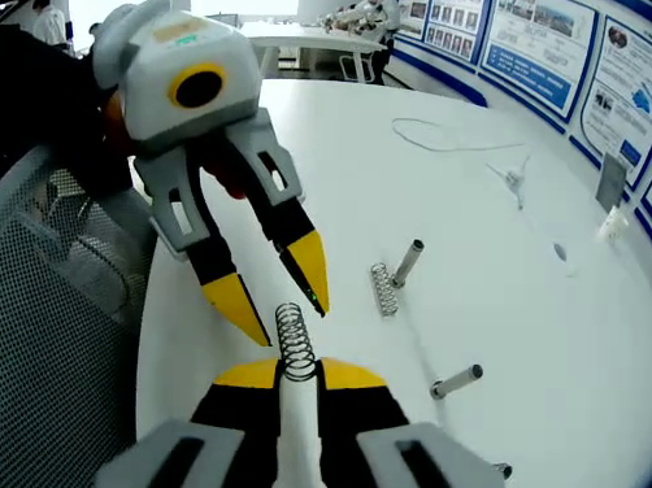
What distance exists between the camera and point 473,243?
32.5 cm

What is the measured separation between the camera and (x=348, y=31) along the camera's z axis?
2.320 metres

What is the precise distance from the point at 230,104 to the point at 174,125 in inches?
1.26

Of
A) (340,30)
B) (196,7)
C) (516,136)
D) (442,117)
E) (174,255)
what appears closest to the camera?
(174,255)

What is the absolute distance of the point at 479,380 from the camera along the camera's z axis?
8.09 inches

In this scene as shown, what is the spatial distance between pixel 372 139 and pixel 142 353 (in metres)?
0.473

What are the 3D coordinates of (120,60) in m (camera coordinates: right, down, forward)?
(-0.096, -0.087, 0.079)

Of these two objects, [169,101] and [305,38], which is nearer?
[169,101]

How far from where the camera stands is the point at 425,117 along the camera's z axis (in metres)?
0.609

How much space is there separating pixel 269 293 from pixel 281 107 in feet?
1.461

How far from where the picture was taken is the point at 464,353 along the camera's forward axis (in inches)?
8.82

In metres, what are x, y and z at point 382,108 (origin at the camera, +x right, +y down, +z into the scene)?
(0.144, -0.328, 0.600)

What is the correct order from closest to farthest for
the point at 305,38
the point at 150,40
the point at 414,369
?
1. the point at 150,40
2. the point at 414,369
3. the point at 305,38

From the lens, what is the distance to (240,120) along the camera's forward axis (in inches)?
5.73

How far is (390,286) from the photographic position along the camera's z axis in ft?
0.840

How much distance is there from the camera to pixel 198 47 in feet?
0.267

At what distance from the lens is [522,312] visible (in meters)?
0.261

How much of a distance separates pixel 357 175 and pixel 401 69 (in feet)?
13.922

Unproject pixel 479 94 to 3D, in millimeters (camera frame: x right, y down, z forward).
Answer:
(1660, -1527, 2223)

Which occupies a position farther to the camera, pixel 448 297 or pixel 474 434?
pixel 448 297

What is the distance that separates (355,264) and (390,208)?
108 millimetres

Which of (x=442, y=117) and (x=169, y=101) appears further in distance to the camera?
(x=442, y=117)
